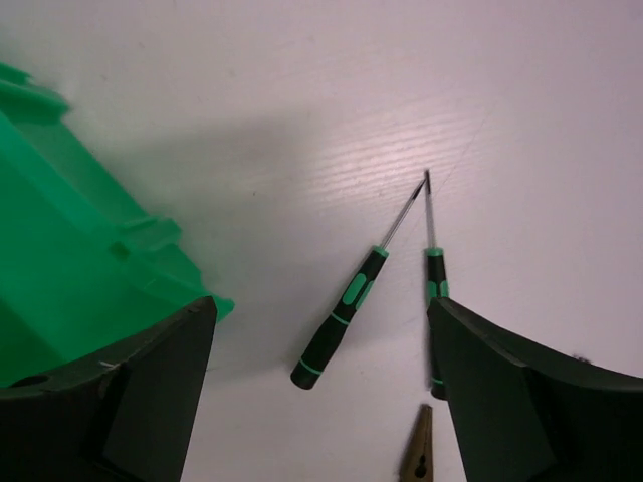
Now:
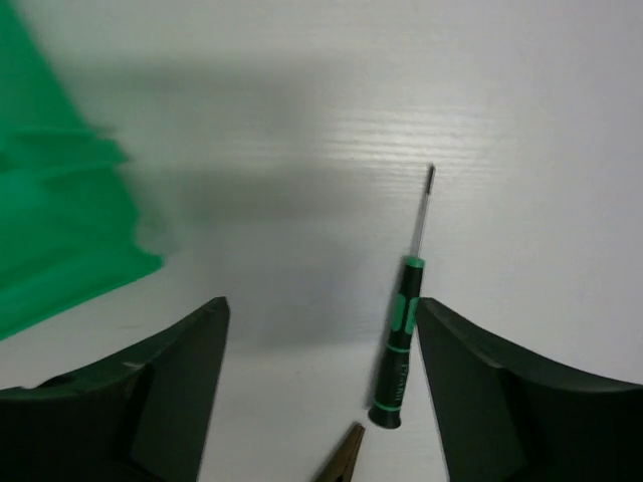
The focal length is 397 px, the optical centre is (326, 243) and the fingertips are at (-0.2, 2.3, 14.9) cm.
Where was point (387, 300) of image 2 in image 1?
[421, 290]
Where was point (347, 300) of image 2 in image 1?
[386, 298]
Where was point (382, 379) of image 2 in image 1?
[434, 358]
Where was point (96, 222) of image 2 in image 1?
[184, 282]
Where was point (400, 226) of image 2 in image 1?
[415, 225]
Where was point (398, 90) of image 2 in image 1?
[383, 117]
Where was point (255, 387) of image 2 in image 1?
[329, 391]
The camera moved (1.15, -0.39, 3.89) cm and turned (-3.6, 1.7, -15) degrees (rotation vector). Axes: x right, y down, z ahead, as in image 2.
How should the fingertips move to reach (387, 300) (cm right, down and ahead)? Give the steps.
Same point in image 1: (421, 290)
Lens distortion: small
Without the rotation = (421, 290) rotated by (3.6, -1.7, 15) degrees = (396, 286)
Disparity in y = 286 - 300 = -14 px
Pixels from centre = 286 - 243 = 43 px
Depth = (focal length * move down - pixels from centre * move ahead) / disparity = (397 * (-0.39) - 43 * 3.89) / (-14) = (-154.83 - 167.27) / (-14) = -322.1 / (-14) = 23.0 cm
Right of the camera = (x - centre x) * depth / focal length = (387 - 326) * 23.0 / 397 = 3.5 cm
Down from the camera = (y - centre y) * depth / focal length = (300 - 243) * 23.0 / 397 = 3.3 cm
From the fingertips = (right, down, depth) - fingertips = (3.5, 3.3, 23.0) - (-0.2, 2.3, 14.9) = (3.7, 1.0, 8.1) cm
Is that point where the fingertips would close? no
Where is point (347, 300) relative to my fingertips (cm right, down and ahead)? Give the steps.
Same point in image 1: (386, 298)
Lens distortion: small
Without the rotation = (386, 298) rotated by (3.6, -1.7, 15) degrees = (361, 285)
Disparity in y = 285 - 300 = -15 px
Pixels from centre = 285 - 243 = 42 px
Depth = (focal length * move down - pixels from centre * move ahead) / disparity = (397 * (-0.39) - 42 * 3.89) / (-15) = (-154.83 - 163.38) / (-15) = -318.21 / (-15) = 21.2 cm
Right of the camera = (x - centre x) * depth / focal length = (347 - 326) * 21.2 / 397 = 1.1 cm
Down from the camera = (y - centre y) * depth / focal length = (300 - 243) * 21.2 / 397 = 3.0 cm
From the fingertips = (right, down, depth) - fingertips = (1.1, 3.0, 21.2) - (-0.2, 2.3, 14.9) = (1.3, 0.7, 6.3) cm
Is that point where the fingertips would close? no
